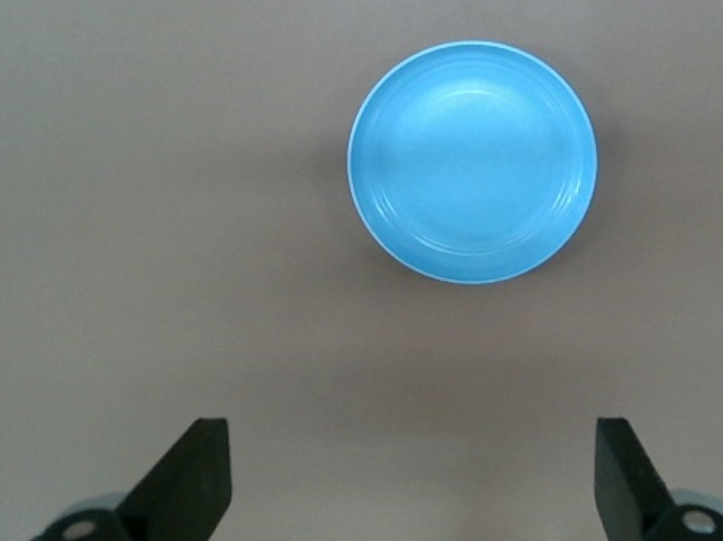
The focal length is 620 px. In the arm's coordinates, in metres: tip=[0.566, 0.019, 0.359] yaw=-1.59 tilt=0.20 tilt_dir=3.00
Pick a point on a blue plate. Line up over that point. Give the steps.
Blue plate: at (474, 161)
Where the gripper would land: (450, 146)
Error right in the image ~ 0.020 m
Error up in the image ~ -0.013 m
Image right, in the arm's axes = (cos(yaw), sin(yaw)) = (cos(-1.59), sin(-1.59)) = (-0.019, -1.000)
Image up, in the arm's axes = (-sin(yaw), cos(yaw)) = (1.000, -0.019)
Move = error right * image right + error up * image up = 0.020 * (-0.019, -1.000) + (-0.013) * (1.000, -0.019) = (-0.013, -0.020) m
Goal = tip + move = (0.566, 0.019) + (-0.013, -0.020) = (0.553, -0.001) m
Distance to move = sqrt((-0.013)**2 + (-0.020)**2) = 0.024 m
Lined up already (within 0.02 m)? 0.024 >= 0.02, so no
